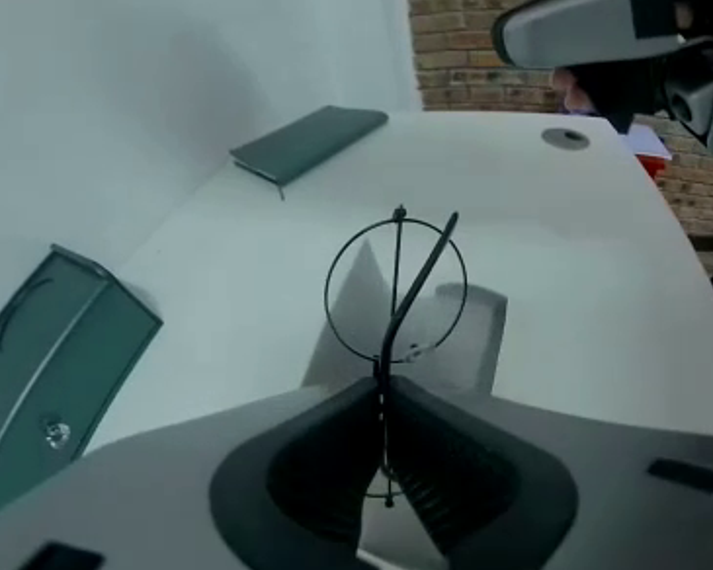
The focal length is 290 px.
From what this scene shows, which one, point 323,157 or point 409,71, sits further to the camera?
point 409,71

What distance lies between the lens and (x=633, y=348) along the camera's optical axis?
0.141 m

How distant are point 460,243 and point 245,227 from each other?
9.14 inches

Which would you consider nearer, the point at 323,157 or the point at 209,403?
the point at 209,403

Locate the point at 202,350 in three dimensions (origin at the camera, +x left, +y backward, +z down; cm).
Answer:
(12.6, -23.3, 5.6)

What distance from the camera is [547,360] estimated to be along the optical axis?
15.7 centimetres

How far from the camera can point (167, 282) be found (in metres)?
0.292

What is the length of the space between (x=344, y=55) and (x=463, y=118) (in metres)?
0.489

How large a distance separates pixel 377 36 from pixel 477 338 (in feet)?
2.580

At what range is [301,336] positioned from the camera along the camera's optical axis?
0.215 metres

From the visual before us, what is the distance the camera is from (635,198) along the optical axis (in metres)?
0.210

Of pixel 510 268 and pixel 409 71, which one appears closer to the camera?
pixel 510 268

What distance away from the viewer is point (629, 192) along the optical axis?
8.48 inches

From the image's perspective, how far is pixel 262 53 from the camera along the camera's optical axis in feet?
1.450

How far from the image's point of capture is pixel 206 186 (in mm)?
407

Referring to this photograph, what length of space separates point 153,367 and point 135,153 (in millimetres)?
264

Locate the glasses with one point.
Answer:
[397, 287]

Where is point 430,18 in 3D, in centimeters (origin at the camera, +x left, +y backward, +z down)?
(-21.7, -65.6, -80.3)
